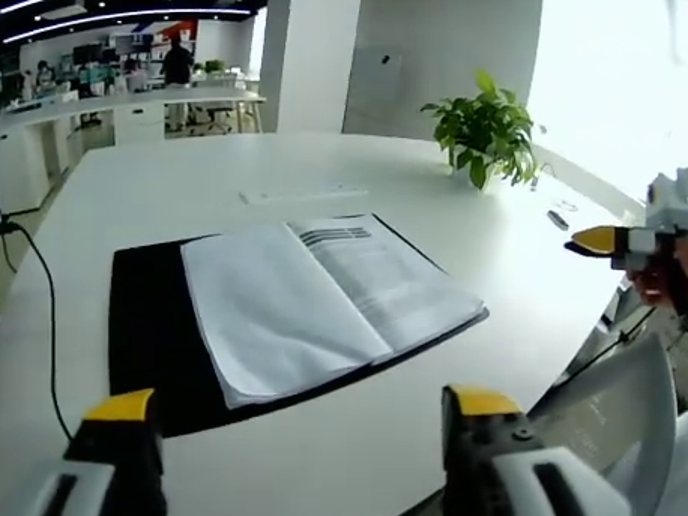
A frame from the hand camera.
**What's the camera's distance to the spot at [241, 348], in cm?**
31.5

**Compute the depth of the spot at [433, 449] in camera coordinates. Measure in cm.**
25.7

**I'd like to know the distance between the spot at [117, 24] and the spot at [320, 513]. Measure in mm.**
7805

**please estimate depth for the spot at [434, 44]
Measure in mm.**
2635

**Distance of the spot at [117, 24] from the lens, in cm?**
394.4

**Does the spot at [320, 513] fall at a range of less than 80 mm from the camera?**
No.

